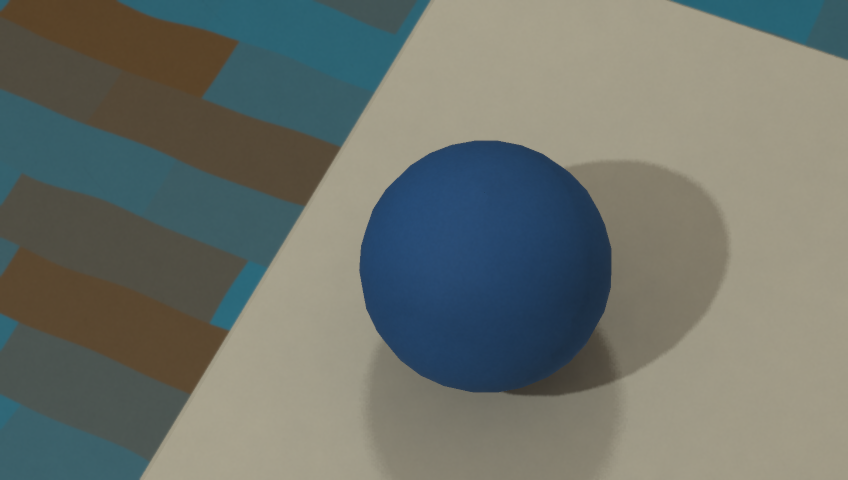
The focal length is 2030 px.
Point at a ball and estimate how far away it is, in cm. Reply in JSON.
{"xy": [485, 266], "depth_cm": 50.3}
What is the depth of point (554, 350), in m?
0.517
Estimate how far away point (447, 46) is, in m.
0.618
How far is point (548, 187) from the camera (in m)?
0.515
